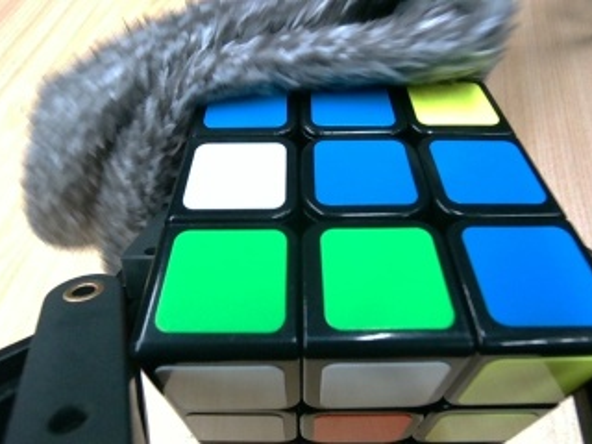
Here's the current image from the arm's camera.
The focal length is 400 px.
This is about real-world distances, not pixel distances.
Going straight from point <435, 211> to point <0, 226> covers 11.2 inches.
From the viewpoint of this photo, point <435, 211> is 2.8 inches away.
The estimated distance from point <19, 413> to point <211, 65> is 2.8 inches.
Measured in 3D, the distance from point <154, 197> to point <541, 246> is 3.3 inches.
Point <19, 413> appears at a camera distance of 2.0 inches.
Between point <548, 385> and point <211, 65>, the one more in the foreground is point <548, 385>.
